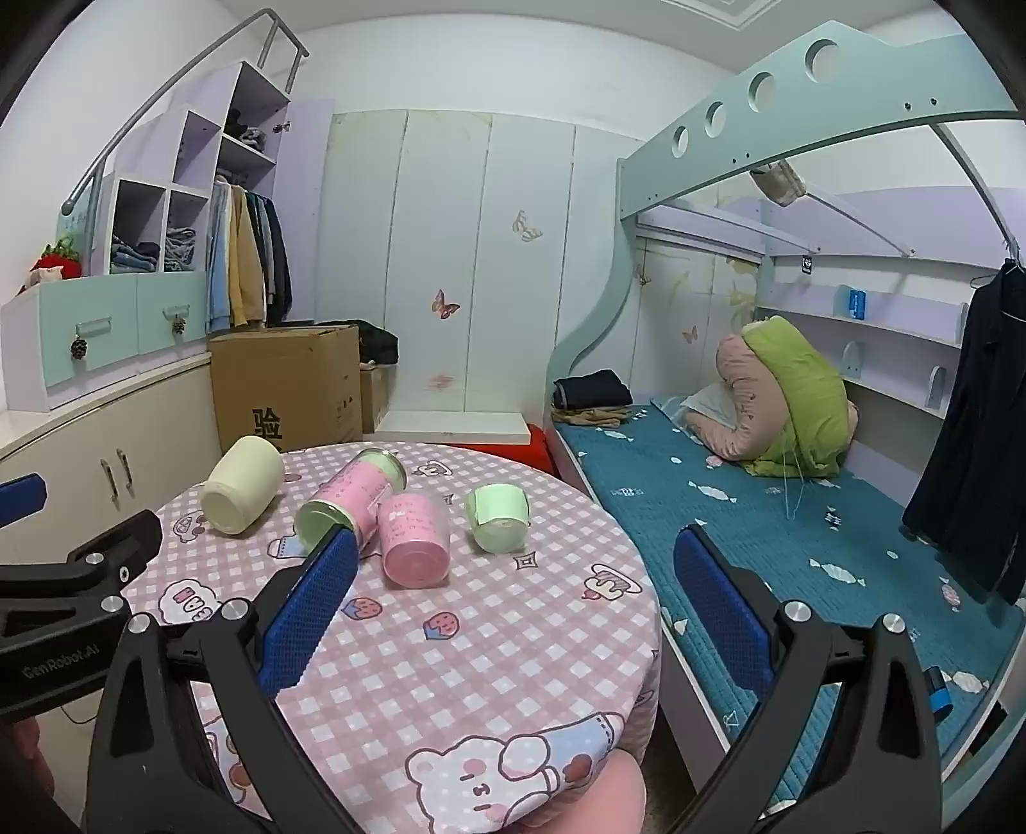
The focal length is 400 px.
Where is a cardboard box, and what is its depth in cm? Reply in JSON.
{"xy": [379, 380], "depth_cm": 155.8}
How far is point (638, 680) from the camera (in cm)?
21.7
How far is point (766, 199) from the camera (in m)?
1.611
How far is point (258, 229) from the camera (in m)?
1.204
